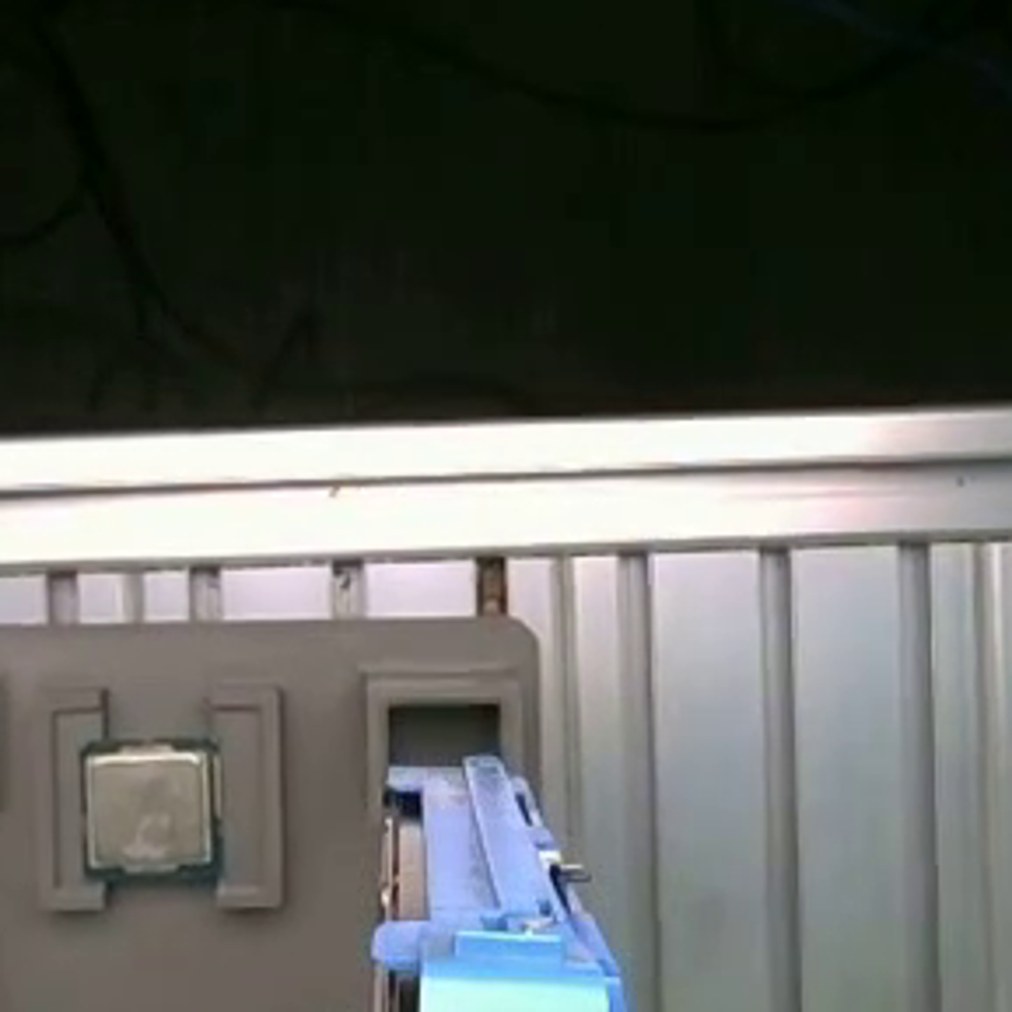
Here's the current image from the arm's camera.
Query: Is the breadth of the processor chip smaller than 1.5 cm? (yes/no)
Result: No
